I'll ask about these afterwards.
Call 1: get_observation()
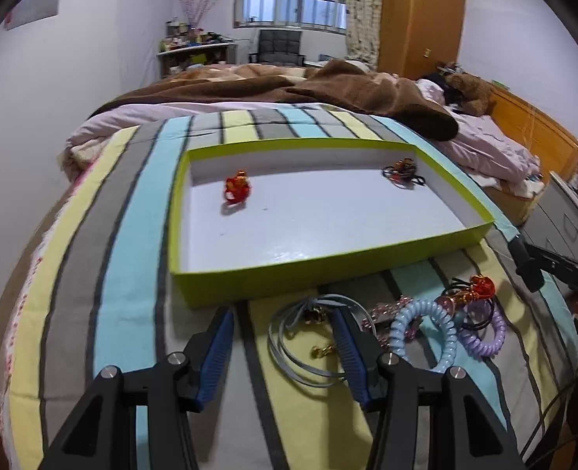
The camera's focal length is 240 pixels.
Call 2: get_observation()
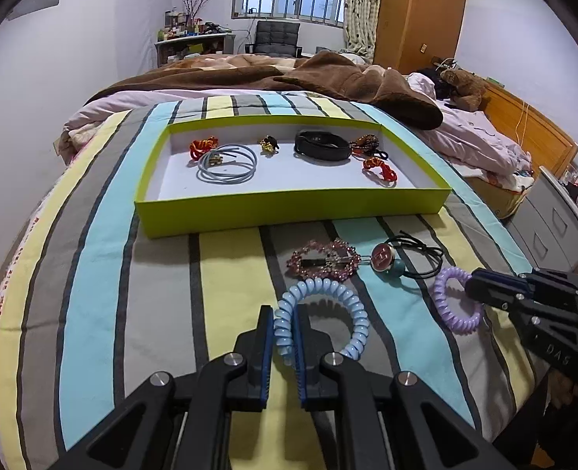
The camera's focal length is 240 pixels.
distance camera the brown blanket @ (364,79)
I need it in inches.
about 24 inches
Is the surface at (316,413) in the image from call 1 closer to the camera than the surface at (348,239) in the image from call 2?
yep
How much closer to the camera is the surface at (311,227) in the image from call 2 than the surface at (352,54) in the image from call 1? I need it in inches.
69 inches
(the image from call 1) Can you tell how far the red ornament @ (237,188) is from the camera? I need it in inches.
about 8 inches
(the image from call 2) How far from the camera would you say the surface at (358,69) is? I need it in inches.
about 27 inches
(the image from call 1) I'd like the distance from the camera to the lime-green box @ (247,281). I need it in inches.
about 5 inches
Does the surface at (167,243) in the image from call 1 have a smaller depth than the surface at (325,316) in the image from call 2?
nope
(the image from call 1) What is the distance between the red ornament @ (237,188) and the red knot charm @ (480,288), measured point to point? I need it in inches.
about 8 inches
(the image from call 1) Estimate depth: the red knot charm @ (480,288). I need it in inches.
about 5 inches
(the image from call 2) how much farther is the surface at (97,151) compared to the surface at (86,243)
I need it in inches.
about 4 inches
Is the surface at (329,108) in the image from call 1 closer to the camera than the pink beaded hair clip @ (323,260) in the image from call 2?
nope
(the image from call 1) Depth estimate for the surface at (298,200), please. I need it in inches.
about 8 inches
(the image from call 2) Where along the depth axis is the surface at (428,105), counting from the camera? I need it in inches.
about 21 inches
